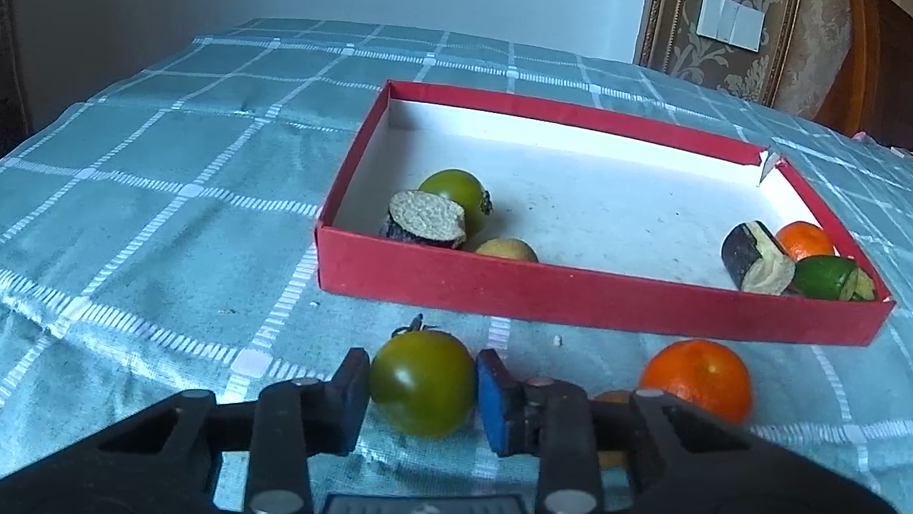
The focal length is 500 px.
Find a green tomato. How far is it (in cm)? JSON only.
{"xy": [422, 377], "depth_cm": 13.1}
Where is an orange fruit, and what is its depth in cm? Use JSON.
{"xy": [706, 375], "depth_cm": 14.7}
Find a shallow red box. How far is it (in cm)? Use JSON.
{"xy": [627, 208], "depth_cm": 29.1}
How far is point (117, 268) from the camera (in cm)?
20.4
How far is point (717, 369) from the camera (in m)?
0.147
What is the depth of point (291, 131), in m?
0.336
